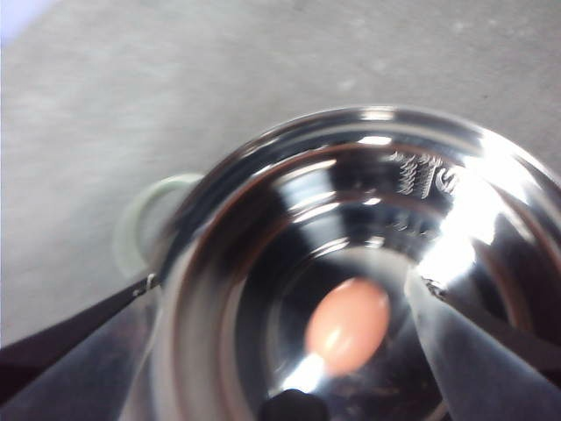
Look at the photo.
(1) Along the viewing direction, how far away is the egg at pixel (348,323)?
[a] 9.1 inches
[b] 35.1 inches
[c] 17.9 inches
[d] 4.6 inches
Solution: a
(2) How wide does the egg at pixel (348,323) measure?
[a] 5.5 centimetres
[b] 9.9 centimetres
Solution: a
